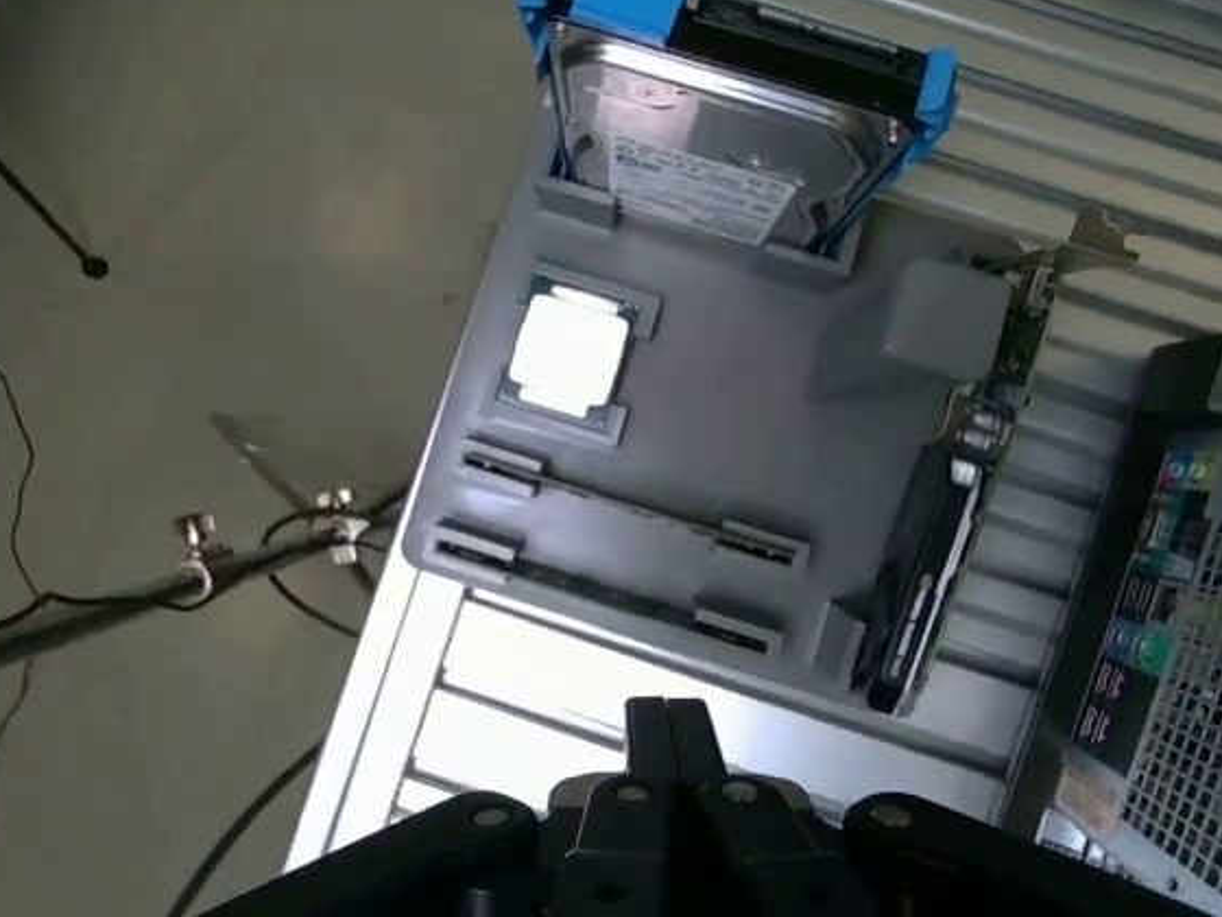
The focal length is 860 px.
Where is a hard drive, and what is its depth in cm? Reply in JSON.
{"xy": [734, 121], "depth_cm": 23.6}
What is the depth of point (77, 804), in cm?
120.2
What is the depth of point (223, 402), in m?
1.236
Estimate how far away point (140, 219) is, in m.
1.261
